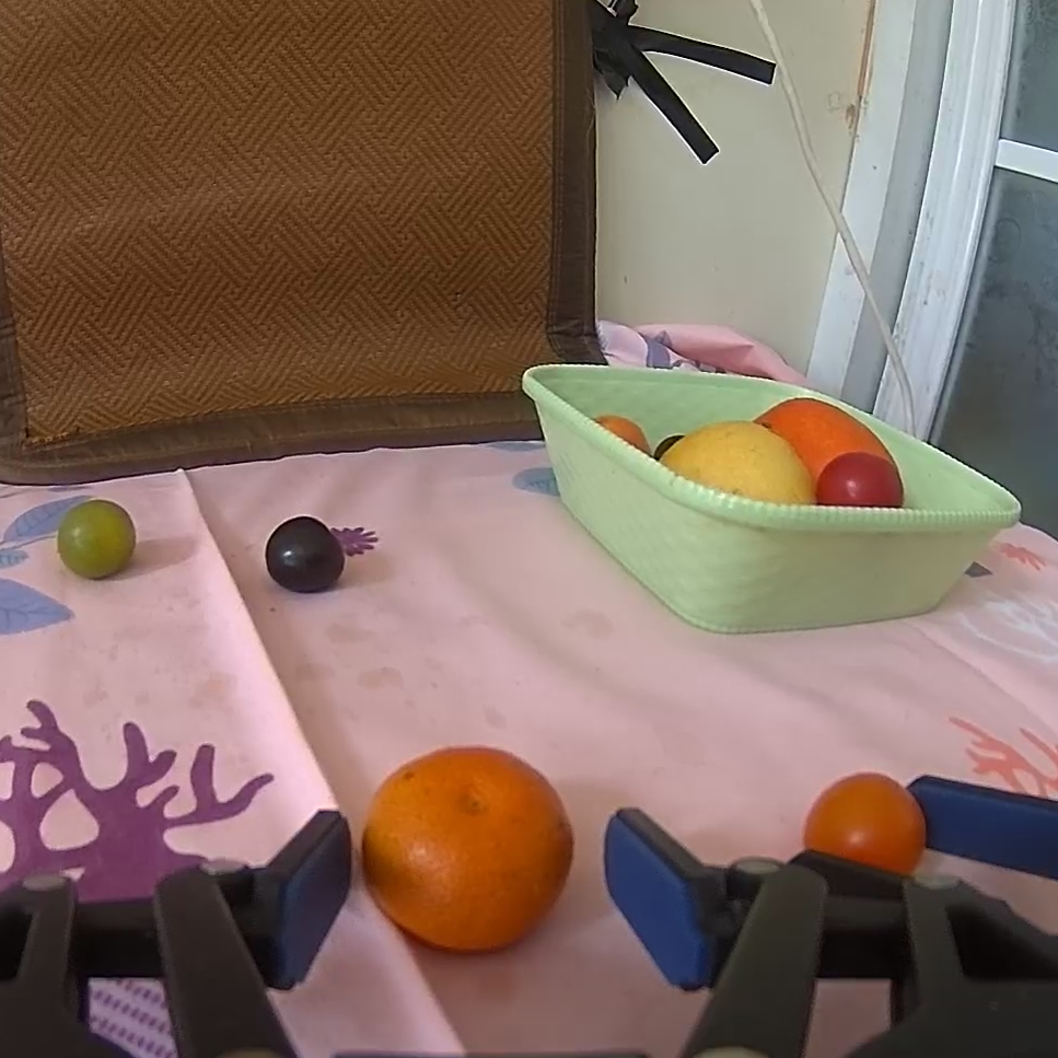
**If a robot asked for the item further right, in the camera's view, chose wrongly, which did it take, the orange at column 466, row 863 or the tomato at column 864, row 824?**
The orange.

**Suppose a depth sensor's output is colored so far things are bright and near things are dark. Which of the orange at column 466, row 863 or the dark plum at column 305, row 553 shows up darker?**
The orange.

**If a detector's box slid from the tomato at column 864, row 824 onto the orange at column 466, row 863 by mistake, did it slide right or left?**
Left.

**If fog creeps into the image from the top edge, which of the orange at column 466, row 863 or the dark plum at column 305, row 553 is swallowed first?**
The dark plum.

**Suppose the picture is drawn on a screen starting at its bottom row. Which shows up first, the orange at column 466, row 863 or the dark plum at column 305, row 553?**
The orange.

